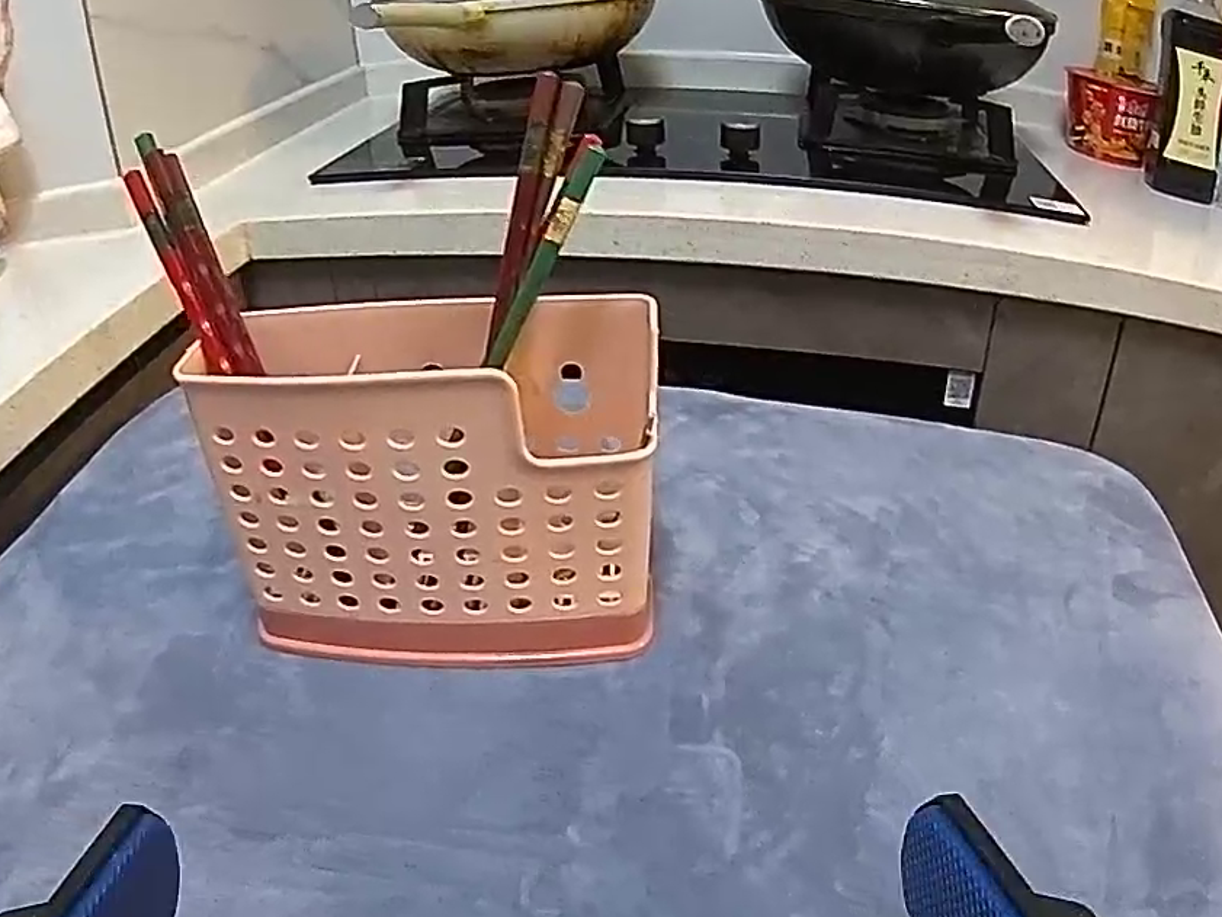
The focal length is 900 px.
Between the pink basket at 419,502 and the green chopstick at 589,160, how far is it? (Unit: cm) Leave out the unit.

14.7

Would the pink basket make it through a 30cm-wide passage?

Yes

